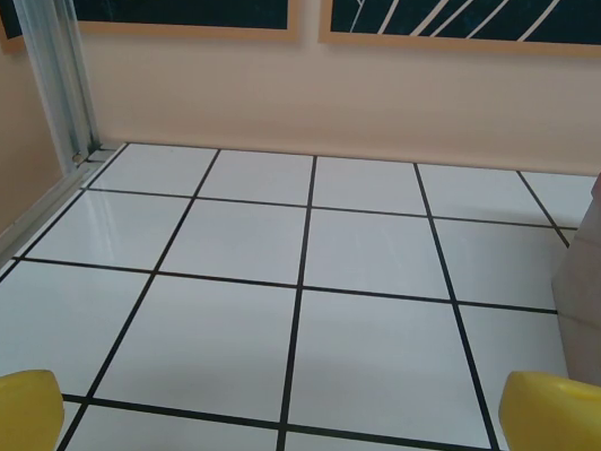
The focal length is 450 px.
From the camera's viewpoint, the closer of pixel (512, 400) and pixel (118, 183) is pixel (512, 400).
From the look of it, pixel (252, 197) is thirty-nine centimetres from the camera.
Along the camera's viewing axis, pixel (550, 106) is forty-five centimetres out.
Along the optical axis, pixel (46, 10) is offset behind pixel (223, 278) by twelve centimetres.
The depth of pixel (185, 269) is thirty centimetres.
Pixel (46, 10) and pixel (118, 183) are nineteen centimetres apart.
